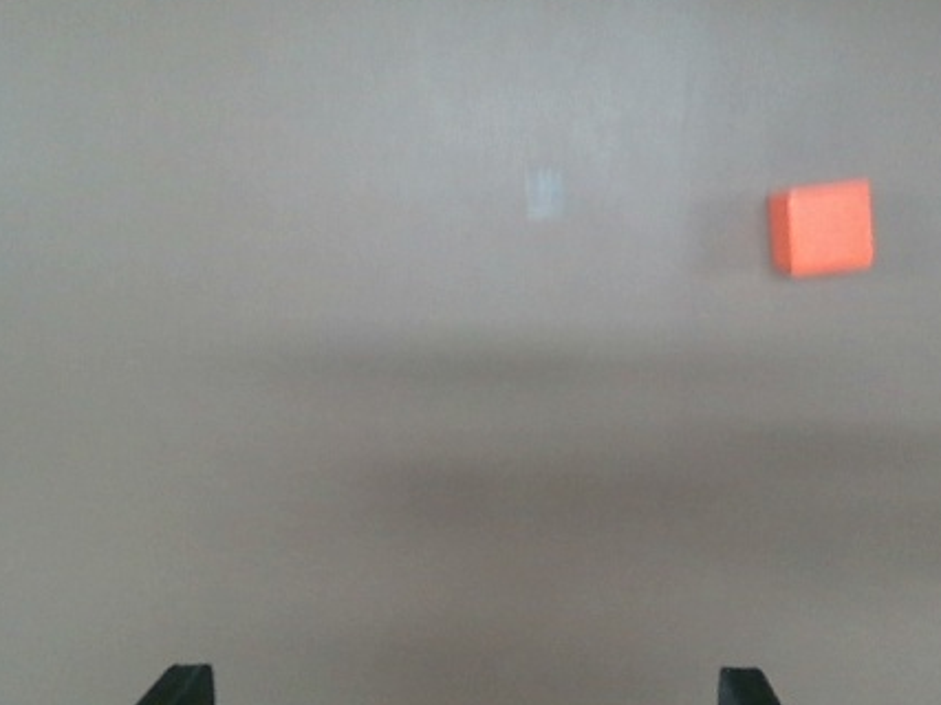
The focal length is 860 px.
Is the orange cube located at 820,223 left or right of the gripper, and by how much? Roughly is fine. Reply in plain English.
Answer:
The left-right offset of the orange cube located at 820,223 with respect to the end effector is 19 centimetres right.
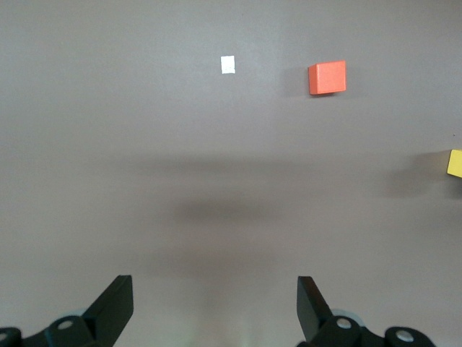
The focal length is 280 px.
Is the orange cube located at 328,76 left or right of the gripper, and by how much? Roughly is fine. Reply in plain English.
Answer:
The left-right offset of the orange cube located at 328,76 with respect to the end effector is 17 centimetres right.
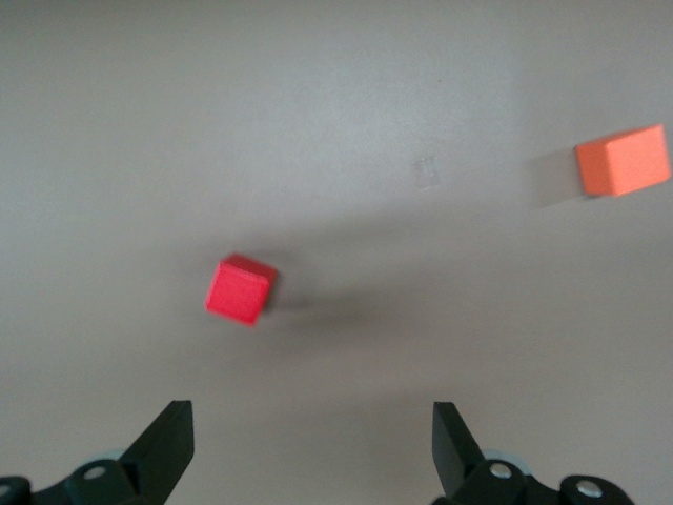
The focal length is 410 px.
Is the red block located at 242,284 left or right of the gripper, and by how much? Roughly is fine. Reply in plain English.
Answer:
The left-right offset of the red block located at 242,284 with respect to the end effector is 8 centimetres left.
